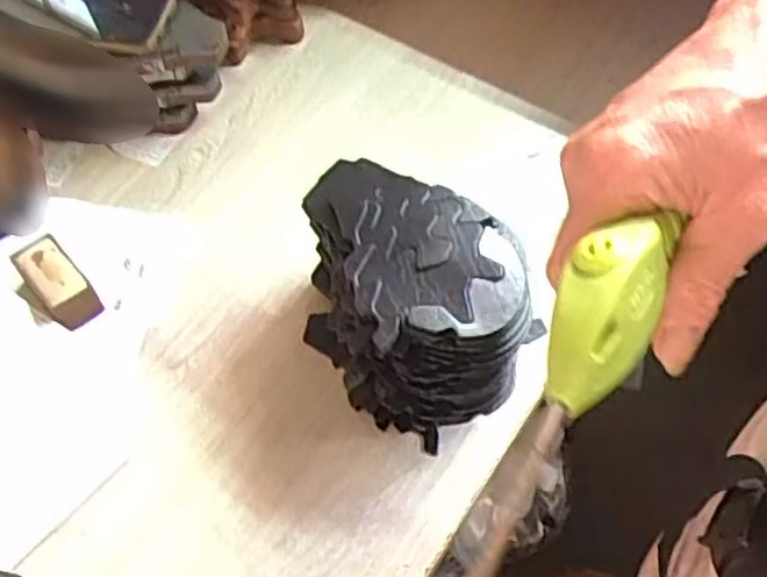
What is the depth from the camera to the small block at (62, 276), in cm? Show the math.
Edge pixels: (28, 244), (82, 326)
Actual size parallel to the image plane ≈ 7.4 cm
Apparent size = √((82 − 28)² + (326 − 244)²) = 98 px
Focal length ≈ 820 px
Distance = focal length × actual size ÷ apparent size = 820 × 7.4 ÷ 98 = 61.9 cm
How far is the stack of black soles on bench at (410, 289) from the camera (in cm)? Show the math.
Edge pixels: (427, 183), (429, 455)
Actual size parallel to the image plane ≈ 18.6 cm
Apparent size = √((429 − 427)² + (455 − 183)²) = 272 px
Distance = focal length × actual size ÷ apparent size = 820 × 18.6 ÷ 272 = 56.1 cm
